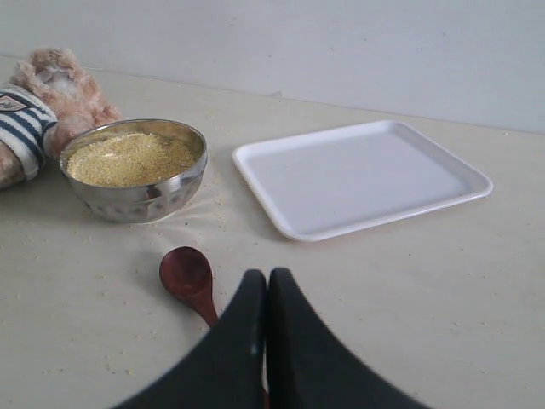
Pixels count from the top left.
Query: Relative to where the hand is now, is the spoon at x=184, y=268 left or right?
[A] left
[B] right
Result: [A] left
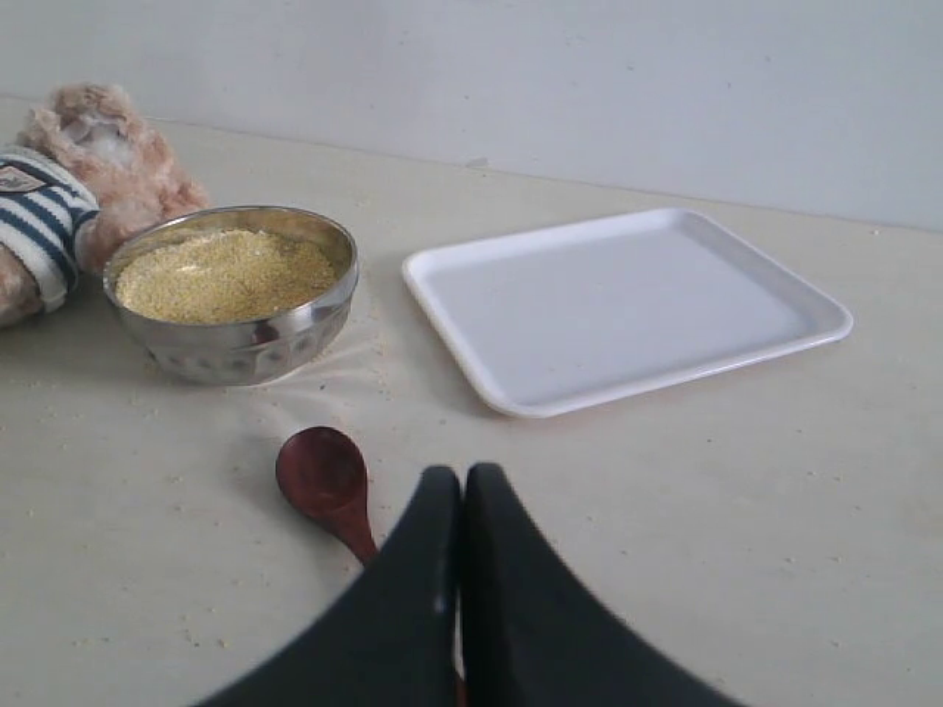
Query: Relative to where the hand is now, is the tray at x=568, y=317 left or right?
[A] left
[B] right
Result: [B] right
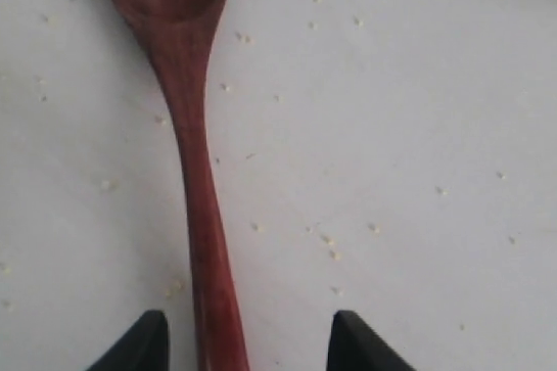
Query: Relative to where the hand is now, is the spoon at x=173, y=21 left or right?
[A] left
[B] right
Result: [A] left
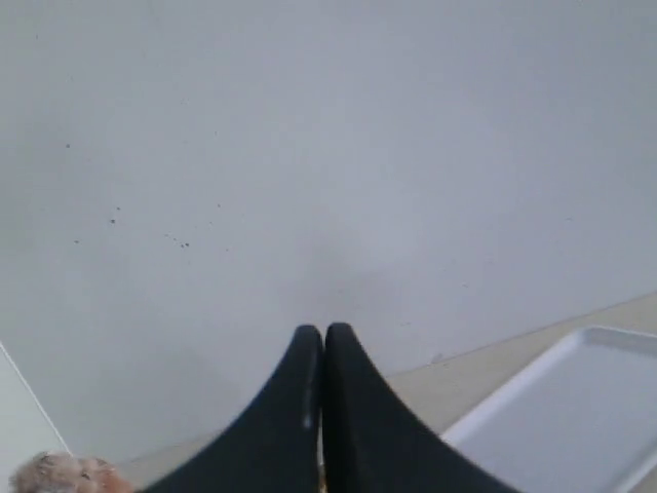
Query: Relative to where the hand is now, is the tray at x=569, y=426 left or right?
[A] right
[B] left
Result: [A] right
